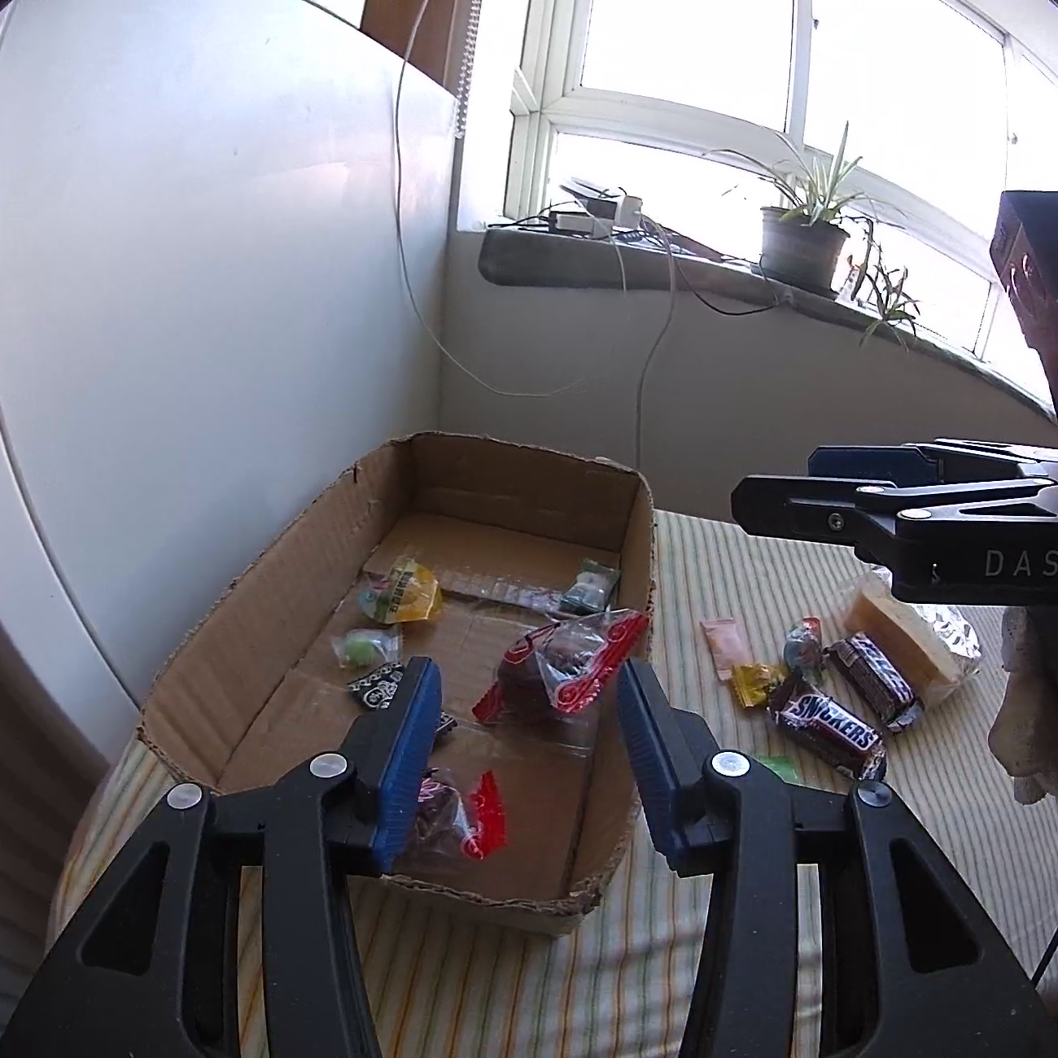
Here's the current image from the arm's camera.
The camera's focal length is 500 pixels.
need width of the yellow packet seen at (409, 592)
4.0 cm
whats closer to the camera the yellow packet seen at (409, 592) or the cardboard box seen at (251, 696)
the cardboard box
